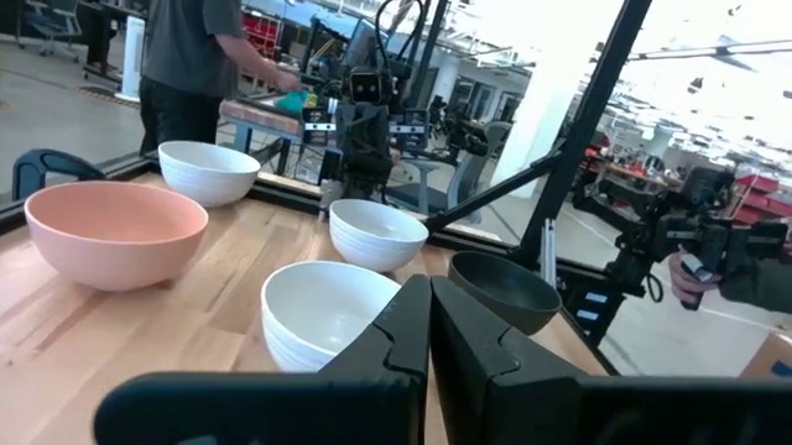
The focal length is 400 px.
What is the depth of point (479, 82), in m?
4.146
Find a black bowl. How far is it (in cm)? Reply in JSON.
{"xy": [507, 288], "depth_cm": 58.9}
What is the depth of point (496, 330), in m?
0.074
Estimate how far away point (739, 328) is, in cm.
321.5
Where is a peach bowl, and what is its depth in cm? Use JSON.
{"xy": [116, 230], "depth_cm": 45.0}
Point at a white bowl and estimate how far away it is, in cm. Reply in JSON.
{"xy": [210, 172], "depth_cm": 58.4}
